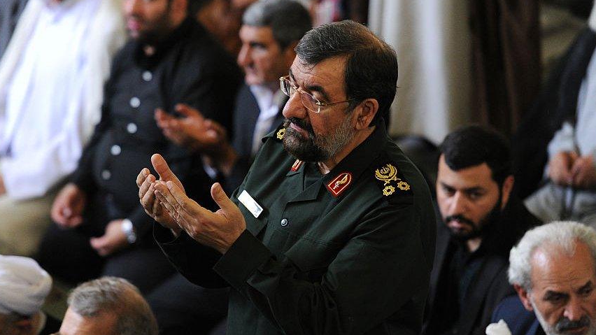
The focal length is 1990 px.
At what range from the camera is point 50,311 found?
654 centimetres

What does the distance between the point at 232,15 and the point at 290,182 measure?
17.9 feet

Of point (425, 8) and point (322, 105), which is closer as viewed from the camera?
point (322, 105)

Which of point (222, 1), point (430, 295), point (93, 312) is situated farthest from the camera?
point (222, 1)

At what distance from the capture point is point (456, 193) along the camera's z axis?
22.1ft

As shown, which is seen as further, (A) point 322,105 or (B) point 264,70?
(B) point 264,70

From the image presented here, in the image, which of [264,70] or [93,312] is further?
[264,70]

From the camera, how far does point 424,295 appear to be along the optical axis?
4394 mm

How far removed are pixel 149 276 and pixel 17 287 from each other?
1886 millimetres

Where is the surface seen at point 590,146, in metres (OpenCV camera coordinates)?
(1.16, -0.08, 7.92)

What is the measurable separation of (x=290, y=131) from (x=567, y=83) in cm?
421

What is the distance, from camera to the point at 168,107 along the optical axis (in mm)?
8460

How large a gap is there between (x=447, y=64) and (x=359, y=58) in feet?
15.2

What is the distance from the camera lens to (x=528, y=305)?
5659 millimetres

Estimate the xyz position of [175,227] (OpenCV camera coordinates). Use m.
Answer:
(-0.26, 0.13, 4.30)

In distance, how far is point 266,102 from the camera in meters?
8.16

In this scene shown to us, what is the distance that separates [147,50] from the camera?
8725mm

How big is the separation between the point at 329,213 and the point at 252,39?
3.91m

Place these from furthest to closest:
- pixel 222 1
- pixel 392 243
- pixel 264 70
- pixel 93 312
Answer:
pixel 222 1 > pixel 264 70 > pixel 93 312 > pixel 392 243

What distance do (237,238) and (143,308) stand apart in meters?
1.54

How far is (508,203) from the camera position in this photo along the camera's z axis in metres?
6.80

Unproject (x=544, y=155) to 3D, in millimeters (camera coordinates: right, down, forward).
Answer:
(1026, -49, 8302)

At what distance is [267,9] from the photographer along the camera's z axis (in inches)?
320
